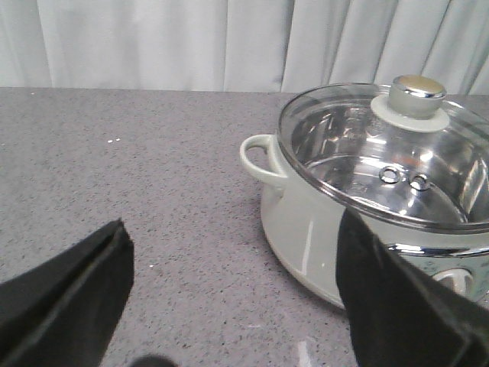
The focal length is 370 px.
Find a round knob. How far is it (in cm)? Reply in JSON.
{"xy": [416, 95], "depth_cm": 32.0}
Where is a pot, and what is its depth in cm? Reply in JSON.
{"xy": [387, 177], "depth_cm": 44.4}
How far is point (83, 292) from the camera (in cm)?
8.2
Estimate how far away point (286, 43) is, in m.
0.699
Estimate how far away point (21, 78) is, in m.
0.689
